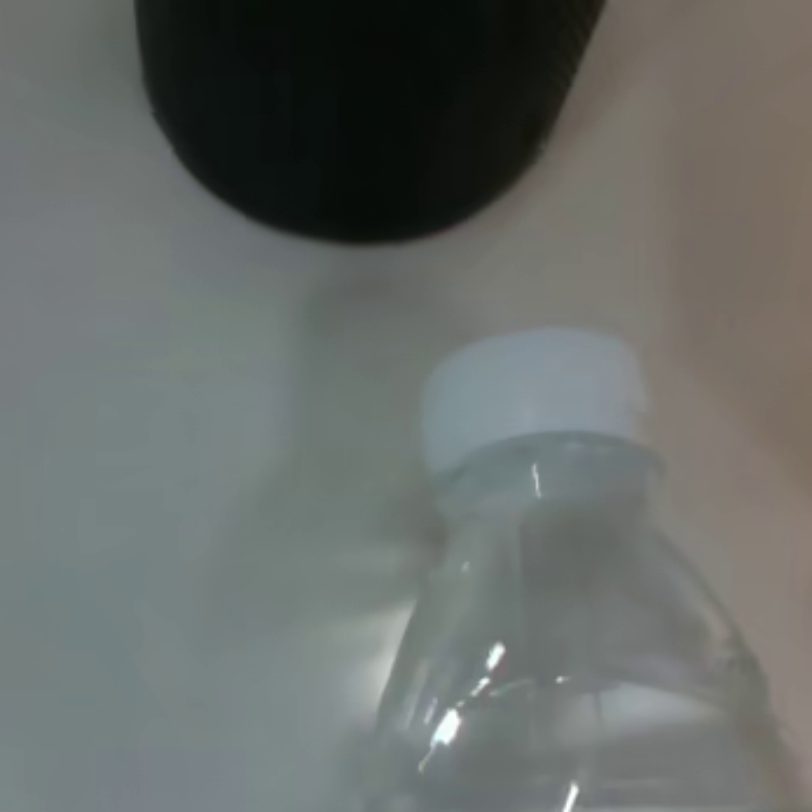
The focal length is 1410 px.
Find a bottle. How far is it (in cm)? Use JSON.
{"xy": [335, 118], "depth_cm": 21.4}
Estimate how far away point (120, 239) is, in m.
0.25
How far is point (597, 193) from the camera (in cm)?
25.6
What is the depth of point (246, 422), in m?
0.25
